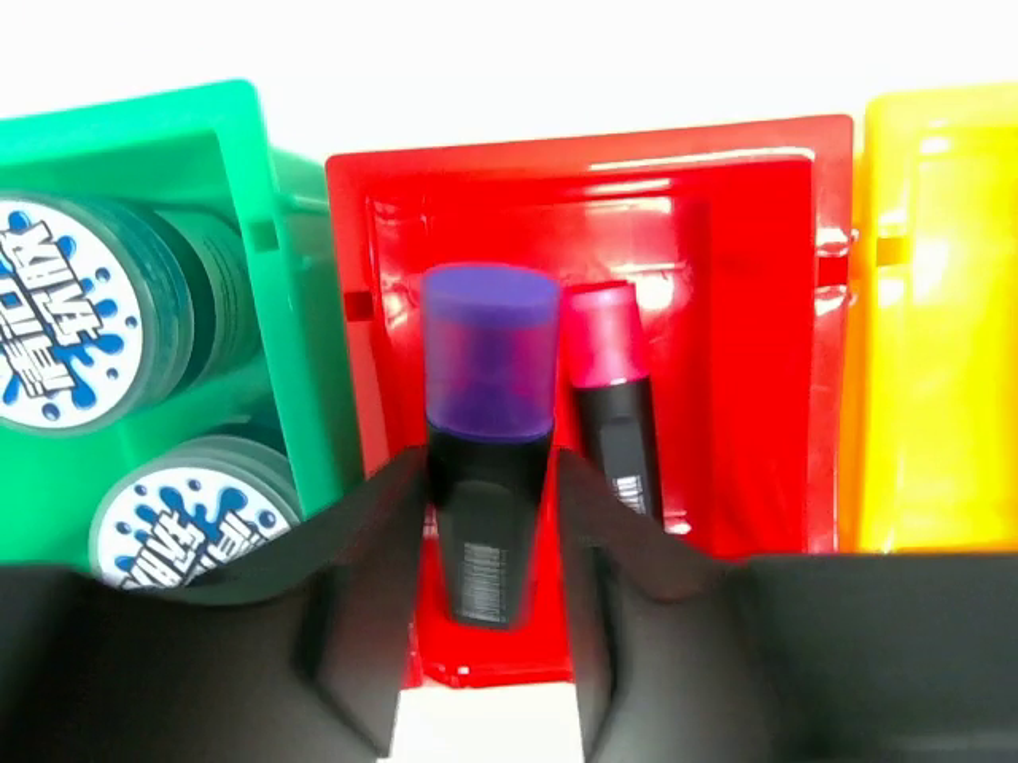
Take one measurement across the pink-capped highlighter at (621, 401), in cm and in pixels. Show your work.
Real size ≈ 2.5 cm
Edges: (576, 407), (650, 398)
Apparent size = √((650 - 576)² + (407 - 398)²) = 75 px
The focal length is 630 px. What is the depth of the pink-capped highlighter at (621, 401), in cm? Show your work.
Distance from the camera = focal length · real size / apparent size = 630 · 2.5 / 75 = 21.0 cm
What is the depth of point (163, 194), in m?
0.18
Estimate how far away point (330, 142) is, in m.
0.21
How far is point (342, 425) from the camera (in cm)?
16.4
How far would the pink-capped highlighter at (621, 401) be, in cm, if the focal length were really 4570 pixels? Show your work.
Distance from the camera = focal length · real size / apparent size = 4570 · 2.5 / 75 = 152.3 cm
